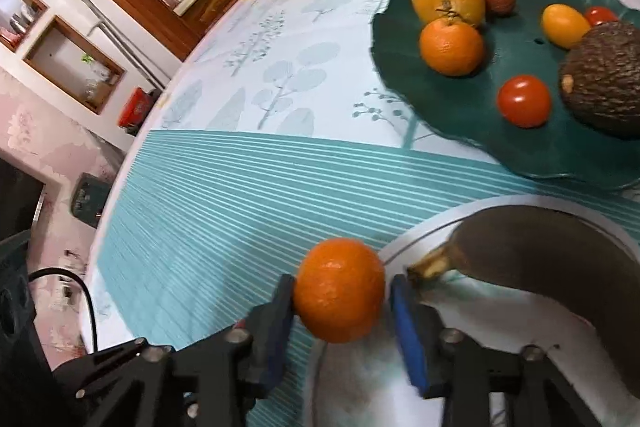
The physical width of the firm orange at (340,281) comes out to 0.035 meters.
